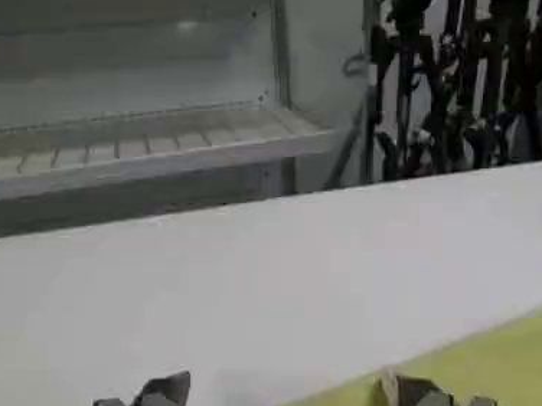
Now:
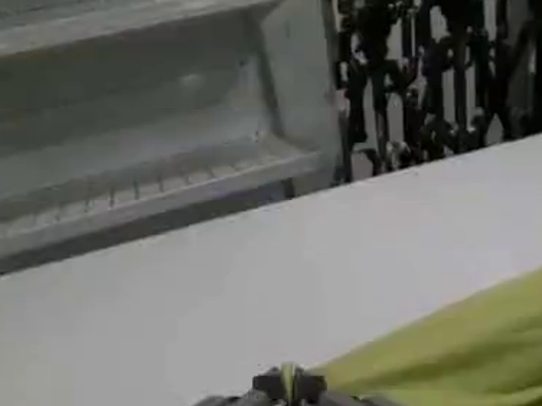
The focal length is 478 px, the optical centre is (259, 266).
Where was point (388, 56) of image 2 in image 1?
[423, 31]
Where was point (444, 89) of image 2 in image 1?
[477, 78]
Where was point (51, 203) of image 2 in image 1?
[13, 149]
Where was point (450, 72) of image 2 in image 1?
[484, 60]
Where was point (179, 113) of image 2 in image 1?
[176, 62]
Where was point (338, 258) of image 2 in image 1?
[395, 297]
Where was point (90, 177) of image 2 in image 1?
[64, 124]
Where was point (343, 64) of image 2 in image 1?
[369, 33]
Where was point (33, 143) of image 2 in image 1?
[0, 73]
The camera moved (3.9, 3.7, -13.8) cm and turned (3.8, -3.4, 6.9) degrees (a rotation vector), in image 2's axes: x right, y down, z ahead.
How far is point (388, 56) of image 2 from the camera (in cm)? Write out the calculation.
Match in image 1: (423, 31)
Lens distortion: small
Without the rotation = (423, 31) rotated by (-3.8, 3.4, -6.9) degrees = (422, 46)
Parallax in x = 422 - 388 = 34 px
Pixels from centre = 422 - 259 = 163 px
Depth = (focal length * move right - pixels from centre * move ahead) / parallax = (478 * 3.9 - 163 * (-13.8)) / 34 = (1864.2 - (-2249.4)) / 34 = 4113.6 / 34 = 121.0 cm
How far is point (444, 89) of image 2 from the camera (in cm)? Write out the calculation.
Match in image 1: (477, 78)
Lens distortion: small
Without the rotation = (477, 78) rotated by (-3.8, 3.4, -6.9) degrees = (483, 83)
Parallax in x = 483 - 444 = 39 px
Pixels from centre = 483 - 259 = 224 px
Depth = (focal length * move right - pixels from centre * move ahead) / parallax = (478 * 3.9 - 224 * (-13.8)) / 39 = (1864.2 - (-3091.2)) / 39 = 4955.4 / 39 = 127.1 cm
